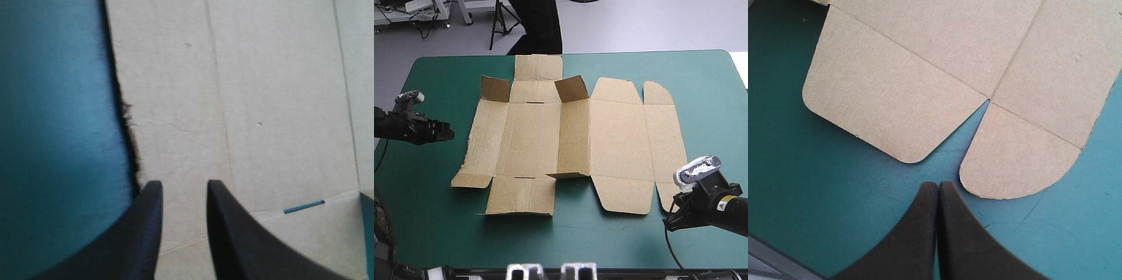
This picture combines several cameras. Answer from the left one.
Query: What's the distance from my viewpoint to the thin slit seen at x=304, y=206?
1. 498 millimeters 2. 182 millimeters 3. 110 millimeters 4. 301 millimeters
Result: 4
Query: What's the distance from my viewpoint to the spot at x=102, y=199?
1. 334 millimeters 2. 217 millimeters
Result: 2
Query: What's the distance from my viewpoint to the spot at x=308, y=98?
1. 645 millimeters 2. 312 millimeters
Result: 2
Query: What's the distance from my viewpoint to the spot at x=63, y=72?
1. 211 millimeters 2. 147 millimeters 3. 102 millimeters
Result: 1
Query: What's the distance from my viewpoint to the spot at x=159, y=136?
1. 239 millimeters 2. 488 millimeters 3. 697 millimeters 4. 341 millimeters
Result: 1
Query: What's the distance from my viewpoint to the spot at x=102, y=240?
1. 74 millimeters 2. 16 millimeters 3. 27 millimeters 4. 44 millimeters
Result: 1
